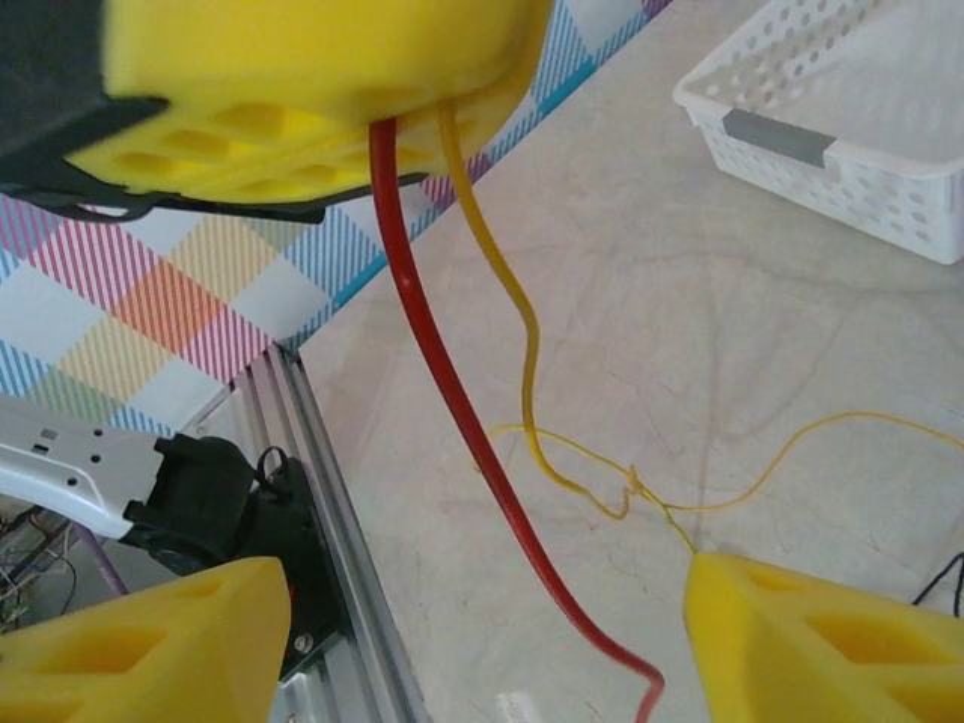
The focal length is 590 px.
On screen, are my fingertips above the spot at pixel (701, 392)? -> no
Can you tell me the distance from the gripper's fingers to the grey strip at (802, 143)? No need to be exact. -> 338 mm
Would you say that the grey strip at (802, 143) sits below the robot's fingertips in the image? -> no
